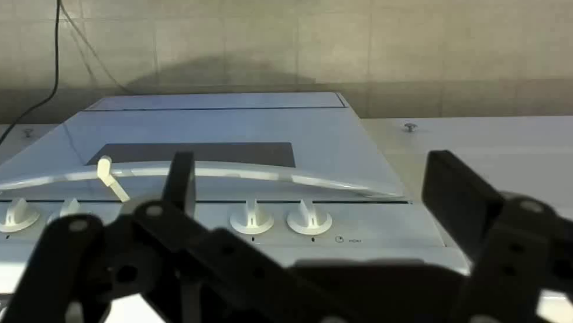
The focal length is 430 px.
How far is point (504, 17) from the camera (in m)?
1.28
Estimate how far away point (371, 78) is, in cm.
136.2
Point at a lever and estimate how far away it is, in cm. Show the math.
Location: (112, 180)
Edge pixels: (99, 158), (119, 200)
Apparent size = √((119 - 99)² + (200 - 158)²) = 47 px
Actual size ≈ 7.1 cm
Depth = focal length × actual size / apparent size = 430 × 7.1 / 47 = 65.0 cm
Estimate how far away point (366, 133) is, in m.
0.91
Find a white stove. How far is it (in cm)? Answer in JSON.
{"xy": [227, 125], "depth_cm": 100.3}
